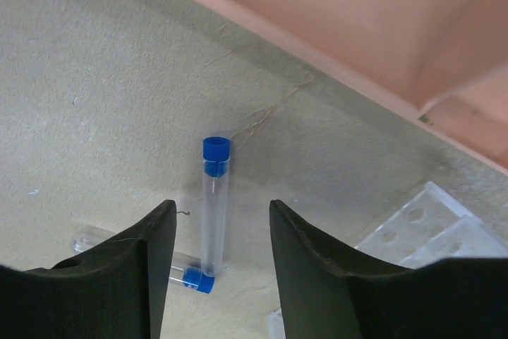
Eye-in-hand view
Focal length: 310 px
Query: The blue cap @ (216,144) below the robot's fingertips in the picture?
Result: no
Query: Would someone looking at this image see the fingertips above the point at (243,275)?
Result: yes
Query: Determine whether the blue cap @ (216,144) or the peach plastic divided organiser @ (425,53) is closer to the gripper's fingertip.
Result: blue cap
